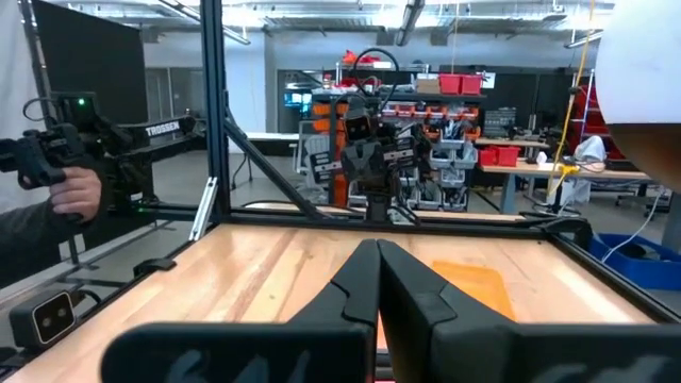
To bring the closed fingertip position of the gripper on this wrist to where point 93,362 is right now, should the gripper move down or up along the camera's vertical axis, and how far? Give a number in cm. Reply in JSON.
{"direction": "down", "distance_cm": 15.6}

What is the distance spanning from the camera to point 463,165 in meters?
2.177

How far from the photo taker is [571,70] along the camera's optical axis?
4066 mm

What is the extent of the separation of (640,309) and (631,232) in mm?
3030

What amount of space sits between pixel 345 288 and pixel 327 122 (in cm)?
280.9

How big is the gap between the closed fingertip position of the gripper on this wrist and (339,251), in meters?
0.547

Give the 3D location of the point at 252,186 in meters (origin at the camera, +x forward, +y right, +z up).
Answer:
(3.732, -0.967, 0.075)

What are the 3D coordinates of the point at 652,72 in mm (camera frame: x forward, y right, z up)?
(186, 169, 66)

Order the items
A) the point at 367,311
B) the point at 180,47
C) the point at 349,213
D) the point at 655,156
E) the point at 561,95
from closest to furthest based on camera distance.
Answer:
the point at 367,311, the point at 655,156, the point at 349,213, the point at 561,95, the point at 180,47

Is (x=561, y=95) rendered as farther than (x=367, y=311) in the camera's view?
Yes

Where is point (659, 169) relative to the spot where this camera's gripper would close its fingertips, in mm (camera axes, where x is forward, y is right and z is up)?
(107, 190, 34)

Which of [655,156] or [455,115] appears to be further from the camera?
[455,115]

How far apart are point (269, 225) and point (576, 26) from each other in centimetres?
507.6

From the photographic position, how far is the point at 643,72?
0.631 feet

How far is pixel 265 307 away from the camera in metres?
0.459

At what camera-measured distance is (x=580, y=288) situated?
52.9cm

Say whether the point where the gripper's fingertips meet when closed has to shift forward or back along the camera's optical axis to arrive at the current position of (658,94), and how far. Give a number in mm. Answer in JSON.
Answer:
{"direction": "forward", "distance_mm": 78}

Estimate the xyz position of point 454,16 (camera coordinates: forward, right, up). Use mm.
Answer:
(4396, 1446, 2274)

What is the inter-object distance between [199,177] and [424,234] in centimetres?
358.5

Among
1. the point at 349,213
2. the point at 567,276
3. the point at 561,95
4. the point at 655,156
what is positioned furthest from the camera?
the point at 561,95

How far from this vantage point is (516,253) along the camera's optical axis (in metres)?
0.658

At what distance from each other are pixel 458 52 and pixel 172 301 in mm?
4796

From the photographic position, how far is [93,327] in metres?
0.408

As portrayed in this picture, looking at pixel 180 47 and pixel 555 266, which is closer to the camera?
pixel 555 266

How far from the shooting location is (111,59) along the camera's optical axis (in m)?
2.414

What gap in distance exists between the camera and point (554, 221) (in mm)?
733

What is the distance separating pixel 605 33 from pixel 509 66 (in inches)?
190.13
